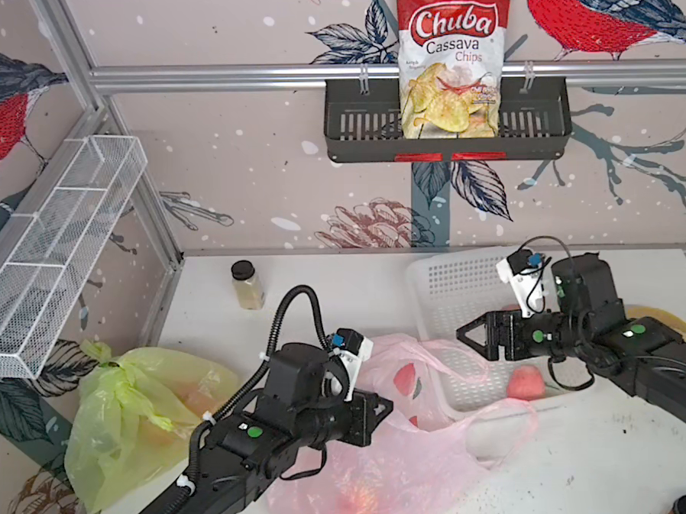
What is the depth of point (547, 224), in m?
1.246
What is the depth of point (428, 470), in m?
0.825
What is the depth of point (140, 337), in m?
1.157
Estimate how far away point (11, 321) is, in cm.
72.1
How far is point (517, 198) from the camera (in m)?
1.204
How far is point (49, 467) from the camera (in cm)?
85.8
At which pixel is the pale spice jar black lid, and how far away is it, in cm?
(243, 270), 106.8 cm
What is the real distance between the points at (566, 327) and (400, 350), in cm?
28.0
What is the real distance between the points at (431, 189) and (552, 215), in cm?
27.7
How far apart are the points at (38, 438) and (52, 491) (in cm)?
9.5
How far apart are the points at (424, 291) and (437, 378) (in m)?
0.242
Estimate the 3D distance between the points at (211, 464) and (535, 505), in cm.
53.5
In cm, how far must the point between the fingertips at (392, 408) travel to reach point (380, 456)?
8.1
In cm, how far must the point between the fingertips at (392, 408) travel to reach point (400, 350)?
10.2
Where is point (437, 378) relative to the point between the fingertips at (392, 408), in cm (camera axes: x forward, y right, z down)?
9.8, 7.0, -2.9
